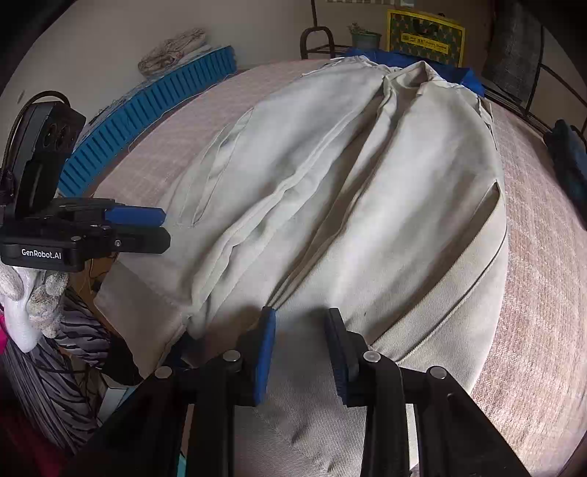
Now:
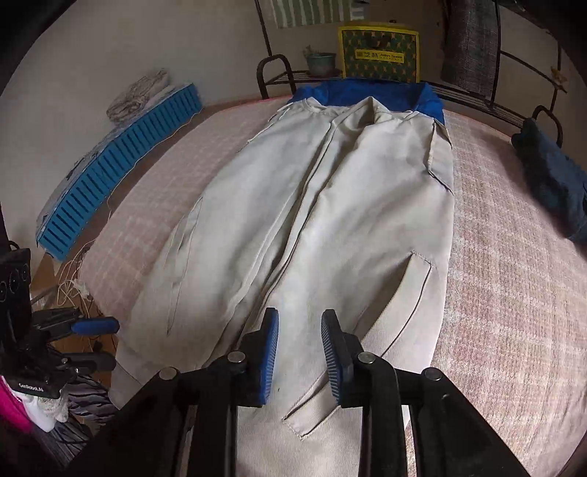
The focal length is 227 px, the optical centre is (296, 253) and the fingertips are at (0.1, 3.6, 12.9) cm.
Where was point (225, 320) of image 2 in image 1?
[267, 210]
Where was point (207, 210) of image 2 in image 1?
[258, 117]
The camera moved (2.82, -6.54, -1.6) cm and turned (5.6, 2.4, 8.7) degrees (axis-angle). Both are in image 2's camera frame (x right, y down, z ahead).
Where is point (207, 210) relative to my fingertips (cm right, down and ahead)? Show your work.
In image 1: (258, 117)
Lens distortion: too large to triangulate
Depth ≈ 22.8 cm
Right of the camera ≈ -9.6 cm
Down from the camera ≈ -4.7 cm
Offset = (right, down, depth) - fingertips = (-9.6, -4.7, 22.8) - (0.1, 3.6, 12.9) = (-9.7, -8.3, 9.9) cm
Between the fingers? no
